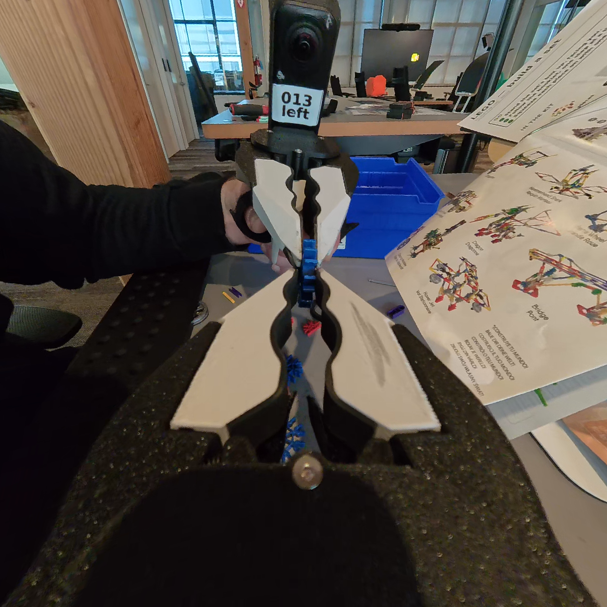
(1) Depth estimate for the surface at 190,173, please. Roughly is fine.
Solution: 331 cm
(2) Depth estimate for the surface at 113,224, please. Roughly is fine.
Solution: 32 cm
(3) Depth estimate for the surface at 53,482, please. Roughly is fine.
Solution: 18 cm
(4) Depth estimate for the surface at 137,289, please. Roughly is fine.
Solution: 33 cm
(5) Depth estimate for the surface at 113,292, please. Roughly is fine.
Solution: 157 cm
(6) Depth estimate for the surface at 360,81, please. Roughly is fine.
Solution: 369 cm
